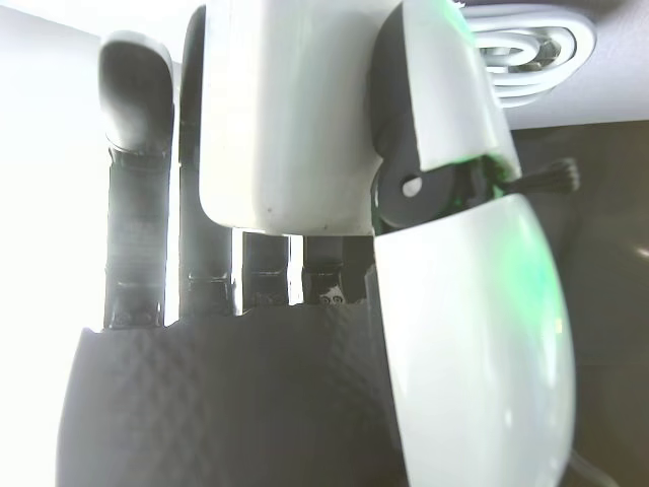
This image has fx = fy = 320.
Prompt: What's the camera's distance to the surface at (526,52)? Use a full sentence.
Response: From the viewpoint of this photo, the surface at (526,52) is 194 mm away.

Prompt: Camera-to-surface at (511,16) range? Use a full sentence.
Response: The surface at (511,16) has a depth from the camera of 172 mm.

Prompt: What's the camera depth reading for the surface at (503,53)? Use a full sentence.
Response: The image puts the surface at (503,53) at a depth of 200 mm.

